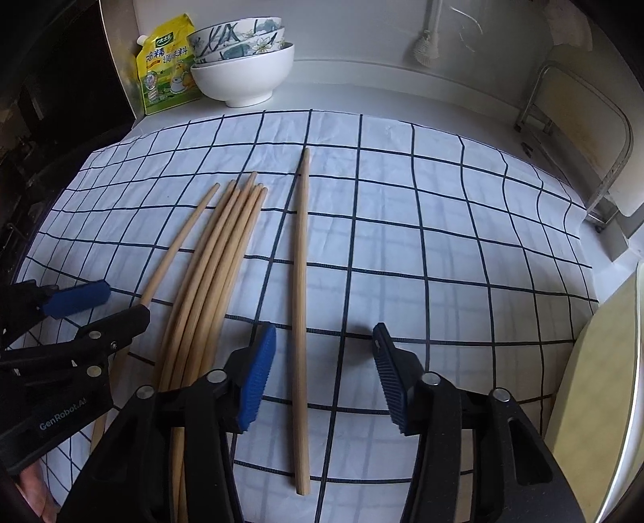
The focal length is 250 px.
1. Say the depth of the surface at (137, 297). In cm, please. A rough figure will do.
13cm
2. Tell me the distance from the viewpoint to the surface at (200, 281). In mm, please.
132mm
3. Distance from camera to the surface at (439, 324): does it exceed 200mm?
no
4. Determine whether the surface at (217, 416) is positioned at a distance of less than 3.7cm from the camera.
no
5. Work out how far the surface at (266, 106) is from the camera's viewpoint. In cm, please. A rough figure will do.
26cm
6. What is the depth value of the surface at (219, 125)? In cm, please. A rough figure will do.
20cm
